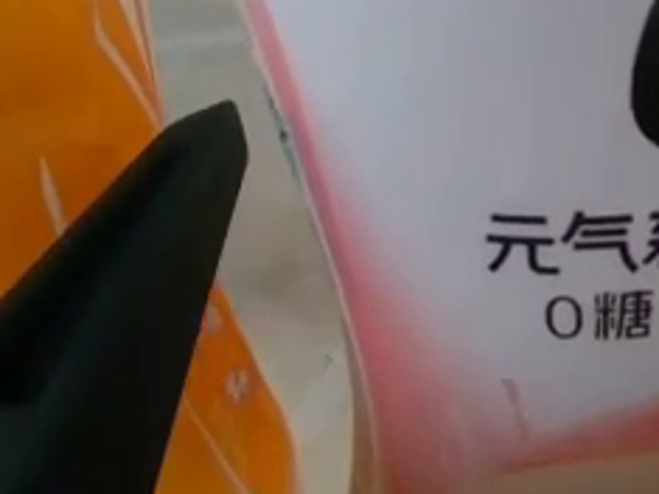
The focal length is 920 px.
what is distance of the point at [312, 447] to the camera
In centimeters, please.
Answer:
17.4 centimeters
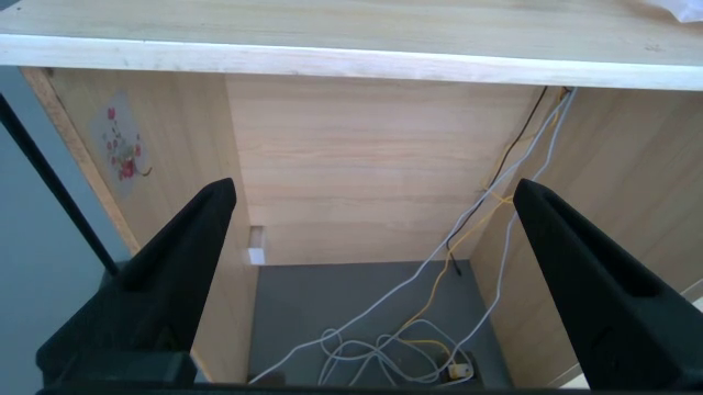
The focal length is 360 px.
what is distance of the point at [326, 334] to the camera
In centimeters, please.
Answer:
103.0 centimeters
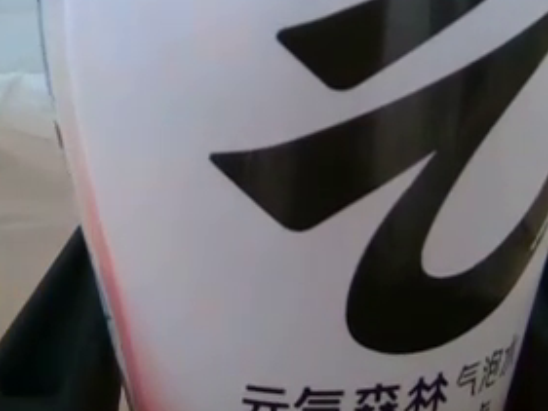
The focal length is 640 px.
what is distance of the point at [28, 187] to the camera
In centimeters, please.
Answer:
17.9 centimeters
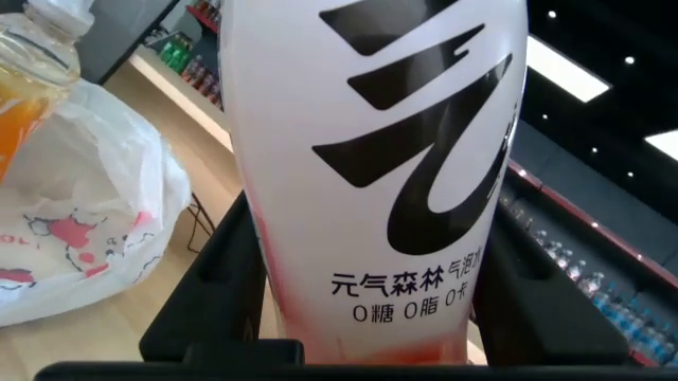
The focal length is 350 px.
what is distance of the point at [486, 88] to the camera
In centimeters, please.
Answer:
6.2 centimeters
